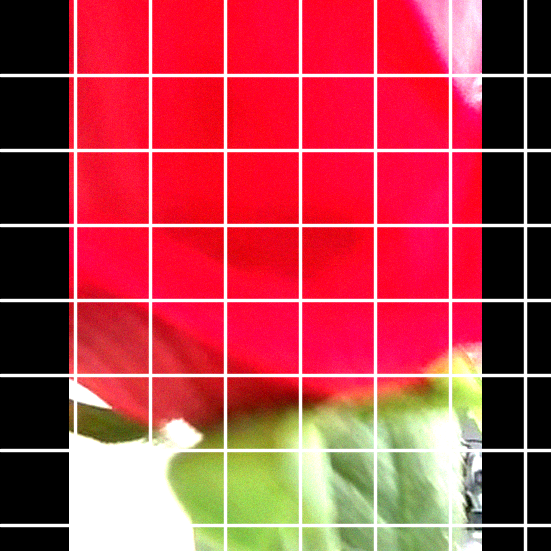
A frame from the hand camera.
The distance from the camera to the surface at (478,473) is 1077 millimeters.
